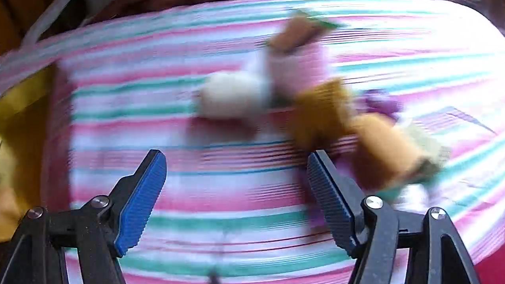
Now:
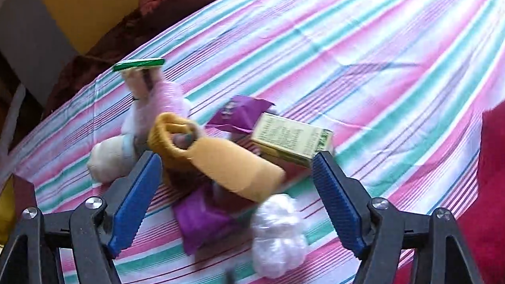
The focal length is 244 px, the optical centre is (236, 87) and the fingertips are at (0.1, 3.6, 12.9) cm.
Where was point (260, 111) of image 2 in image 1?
[394, 111]
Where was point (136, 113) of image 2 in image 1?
[270, 60]
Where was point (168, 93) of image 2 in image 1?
[323, 57]
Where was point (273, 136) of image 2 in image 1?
[412, 136]
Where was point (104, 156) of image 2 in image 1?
[230, 88]
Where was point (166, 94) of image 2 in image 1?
[322, 57]
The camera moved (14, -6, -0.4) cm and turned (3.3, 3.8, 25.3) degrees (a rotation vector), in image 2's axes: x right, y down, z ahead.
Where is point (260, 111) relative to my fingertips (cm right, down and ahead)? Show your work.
Same point in image 1: (394, 111)
Lens distortion: too large to triangulate
Estimated depth ≈ 25.4 cm
Right of the camera = (x − centre x) × depth ÷ focal length = (260 − 236) × 25.4 ÷ 244 = 2.5 cm
Down from the camera = (y − centre y) × depth ÷ focal length = (111 − 87) × 25.4 ÷ 244 = 2.5 cm
Offset = (right, down, depth) − fingertips = (2.5, 2.5, 25.4) − (0.1, 3.6, 12.9) = (2.4, -1.1, 12.5) cm
Between the fingers? no
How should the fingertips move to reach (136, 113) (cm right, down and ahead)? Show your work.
Same point in image 1: (270, 60)
Lens distortion: small
Without the rotation = (270, 60) rotated by (-3.3, -3.8, -25.3) degrees = (242, 66)
Disparity in x = 242 − 136 = 106 px
Pixels from centre = 242 − 236 = 6 px
Depth = (focal length × move right − pixels from centre × move ahead) ÷ disparity = (244 × 14 − 6 × (-0.4)) ÷ 106 = (3416 − (-2.4)) ÷ 106 = 3418.4 ÷ 106 = 32.2 cm
Right of the camera ≈ -14.2 cm
Down from the camera ≈ 3.8 cm
Offset = (right, down, depth) − fingertips = (-14.2, 3.8, 32.2) − (0.1, 3.6, 12.9) = (-14.3, 0.2, 19.3) cm
Between the fingers? no
